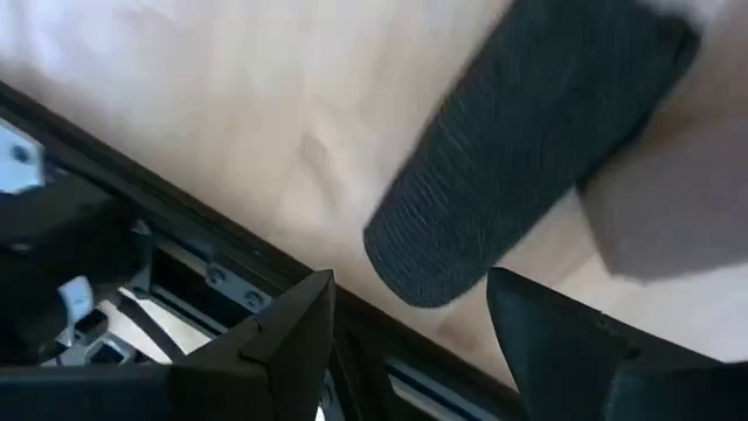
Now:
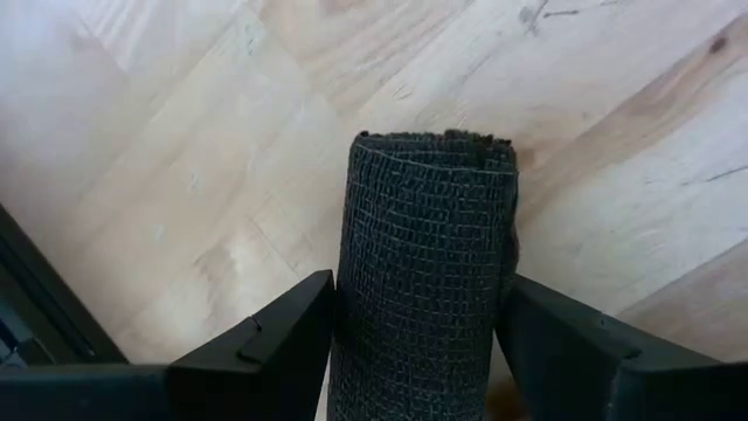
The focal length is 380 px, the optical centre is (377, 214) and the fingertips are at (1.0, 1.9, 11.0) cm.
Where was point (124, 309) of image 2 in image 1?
[264, 214]
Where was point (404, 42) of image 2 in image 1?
out of view
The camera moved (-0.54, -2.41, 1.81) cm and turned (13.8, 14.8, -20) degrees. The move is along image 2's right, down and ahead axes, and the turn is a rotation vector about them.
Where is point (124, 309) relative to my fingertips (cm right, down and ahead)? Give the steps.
In image 1: (264, 214)
Lens distortion: small
With the camera's turn undone = (264, 214) rotated by (-13.8, -14.8, 20) degrees = (135, 248)
Parallax in y = 248 - 309 = -61 px
Pixels from centre = 248 - 214 = 34 px
Depth = (focal length * move down - pixels from centre * move ahead) / parallax = (380 * (-2.41) - 34 * 1.81) / (-61) = (-915.8 - 61.54) / (-61) = -977.34 / (-61) = 16.0 cm
Right of the camera: about -10.8 cm
Down from the camera: about 4.1 cm
Offset = (right, down, depth) - fingertips = (-10.8, 4.1, 16.0) - (1.0, 1.9, 11.0) = (-11.8, 2.2, 5.0) cm
Would the fingertips close on that exact spot? no
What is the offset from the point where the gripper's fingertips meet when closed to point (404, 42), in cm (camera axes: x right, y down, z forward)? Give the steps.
In image 1: out of view, so can't triangulate
Depth: about 11.0 cm
Right of the camera = (x - centre x) * depth / focal length = (404 - 377) * 11.0 / 380 = 0.8 cm
Down from the camera = (y - centre y) * depth / focal length = (42 - 214) * 11.0 / 380 = -5.0 cm
Offset = (right, down, depth) - fingertips = (0.8, -5.0, 11.0) - (1.0, 1.9, 11.0) = (-0.2, -6.9, 0.0) cm
Would the fingertips close on that exact spot? no
